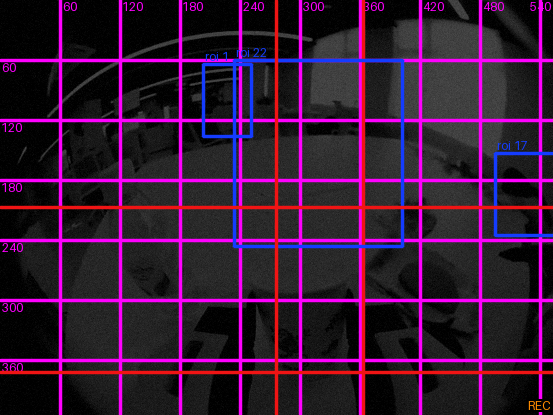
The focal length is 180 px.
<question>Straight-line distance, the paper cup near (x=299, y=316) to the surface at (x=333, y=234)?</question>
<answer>22.3 centimeters.</answer>
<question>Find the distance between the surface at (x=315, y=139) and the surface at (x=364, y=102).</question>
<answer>244.6 centimeters.</answer>
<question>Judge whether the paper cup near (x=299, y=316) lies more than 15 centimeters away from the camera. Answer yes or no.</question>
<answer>No.</answer>
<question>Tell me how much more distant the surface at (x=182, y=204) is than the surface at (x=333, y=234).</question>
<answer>6.2 centimeters.</answer>
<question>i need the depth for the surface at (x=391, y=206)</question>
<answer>38.0 centimeters.</answer>
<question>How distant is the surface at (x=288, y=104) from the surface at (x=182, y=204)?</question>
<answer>516.8 centimeters.</answer>
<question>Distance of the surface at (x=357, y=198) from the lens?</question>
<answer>40.1 centimeters.</answer>
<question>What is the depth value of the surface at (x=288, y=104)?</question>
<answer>454.9 centimeters.</answer>
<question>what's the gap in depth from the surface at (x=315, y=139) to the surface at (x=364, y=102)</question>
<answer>163.1 centimeters.</answer>
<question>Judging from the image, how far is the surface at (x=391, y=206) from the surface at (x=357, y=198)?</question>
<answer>8.3 centimeters.</answer>
